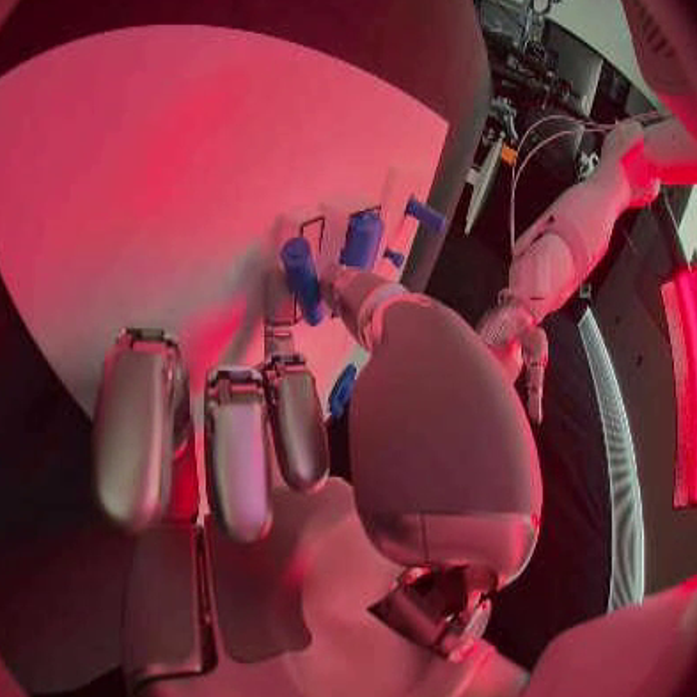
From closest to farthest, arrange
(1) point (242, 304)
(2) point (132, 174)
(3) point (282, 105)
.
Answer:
(2) point (132, 174)
(3) point (282, 105)
(1) point (242, 304)

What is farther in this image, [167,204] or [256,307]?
[256,307]

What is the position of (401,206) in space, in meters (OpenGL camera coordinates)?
(0.057, 0.118, -0.231)

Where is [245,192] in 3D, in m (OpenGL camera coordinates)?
(-0.042, 0.052, -0.085)

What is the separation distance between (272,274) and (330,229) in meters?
0.039

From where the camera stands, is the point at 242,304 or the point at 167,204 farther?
the point at 242,304

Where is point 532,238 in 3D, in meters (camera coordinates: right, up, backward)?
(0.310, 0.143, -0.318)

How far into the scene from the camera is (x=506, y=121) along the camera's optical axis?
2.995 feet

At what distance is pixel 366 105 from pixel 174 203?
120 mm

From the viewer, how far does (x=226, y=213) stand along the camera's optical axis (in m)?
0.082

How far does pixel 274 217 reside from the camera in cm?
10.6

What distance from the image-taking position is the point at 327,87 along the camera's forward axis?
3.49 inches

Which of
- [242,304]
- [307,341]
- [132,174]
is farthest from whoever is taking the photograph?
[307,341]

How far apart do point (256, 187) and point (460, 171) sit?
0.526m

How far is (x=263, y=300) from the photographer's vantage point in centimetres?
12.9

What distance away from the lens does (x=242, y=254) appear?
100 mm

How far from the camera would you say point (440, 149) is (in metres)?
0.267

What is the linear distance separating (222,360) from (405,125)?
201 mm

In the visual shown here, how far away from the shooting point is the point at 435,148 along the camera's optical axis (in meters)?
0.247

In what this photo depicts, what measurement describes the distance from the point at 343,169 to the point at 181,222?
0.100 metres

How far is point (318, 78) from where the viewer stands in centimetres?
8.2

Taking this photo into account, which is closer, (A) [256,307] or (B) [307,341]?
(A) [256,307]

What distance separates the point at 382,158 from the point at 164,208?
15.5 cm
